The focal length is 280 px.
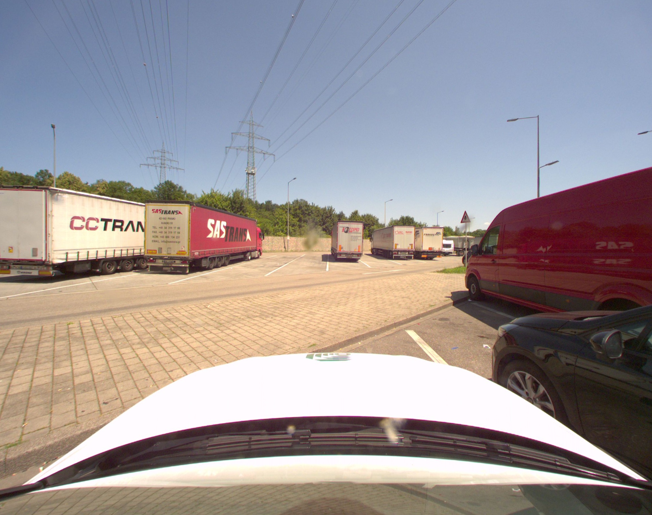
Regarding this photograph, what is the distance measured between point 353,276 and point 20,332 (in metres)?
12.1

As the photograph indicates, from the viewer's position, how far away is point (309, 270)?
18.8m

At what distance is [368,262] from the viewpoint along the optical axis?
2775 centimetres

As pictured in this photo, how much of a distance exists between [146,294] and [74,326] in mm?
4774

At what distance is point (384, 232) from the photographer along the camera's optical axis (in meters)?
36.7

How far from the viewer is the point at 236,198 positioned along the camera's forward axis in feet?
146

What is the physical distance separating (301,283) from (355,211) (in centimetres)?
6007

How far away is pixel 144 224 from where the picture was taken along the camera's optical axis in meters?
17.0

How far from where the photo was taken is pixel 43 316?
621 cm

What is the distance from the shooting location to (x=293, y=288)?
10.4 meters

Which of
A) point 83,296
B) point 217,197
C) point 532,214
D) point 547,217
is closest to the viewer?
point 547,217

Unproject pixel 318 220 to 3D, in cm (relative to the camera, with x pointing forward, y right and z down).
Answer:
(5800, -160, -770)

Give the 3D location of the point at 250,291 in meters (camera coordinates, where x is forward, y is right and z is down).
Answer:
(9.51, -2.60, 1.15)

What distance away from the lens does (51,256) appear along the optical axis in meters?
11.5

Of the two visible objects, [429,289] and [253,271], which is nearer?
[429,289]

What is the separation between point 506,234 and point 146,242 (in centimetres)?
1653

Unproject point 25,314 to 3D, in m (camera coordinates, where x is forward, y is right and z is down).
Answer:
(6.51, -7.11, 1.33)

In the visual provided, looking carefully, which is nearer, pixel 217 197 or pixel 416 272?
pixel 416 272

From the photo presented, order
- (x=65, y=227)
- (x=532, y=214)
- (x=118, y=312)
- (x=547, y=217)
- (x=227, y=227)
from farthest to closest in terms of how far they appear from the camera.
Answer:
(x=227, y=227) → (x=65, y=227) → (x=118, y=312) → (x=532, y=214) → (x=547, y=217)

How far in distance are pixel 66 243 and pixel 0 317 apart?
7515 millimetres

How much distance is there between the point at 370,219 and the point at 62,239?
64689 millimetres

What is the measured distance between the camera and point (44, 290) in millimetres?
10249

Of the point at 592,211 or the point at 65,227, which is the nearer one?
the point at 592,211
